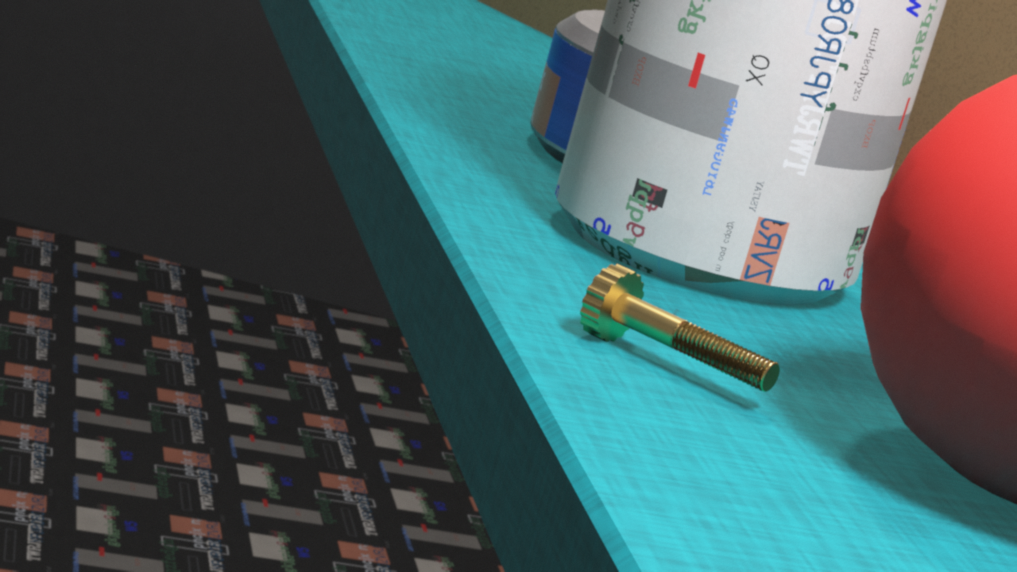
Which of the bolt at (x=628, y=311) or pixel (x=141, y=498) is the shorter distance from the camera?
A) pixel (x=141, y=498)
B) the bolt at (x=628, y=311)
B)
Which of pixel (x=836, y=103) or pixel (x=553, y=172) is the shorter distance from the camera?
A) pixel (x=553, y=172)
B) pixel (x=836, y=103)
B)
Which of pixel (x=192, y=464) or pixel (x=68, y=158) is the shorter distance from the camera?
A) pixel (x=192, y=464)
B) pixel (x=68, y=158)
A)
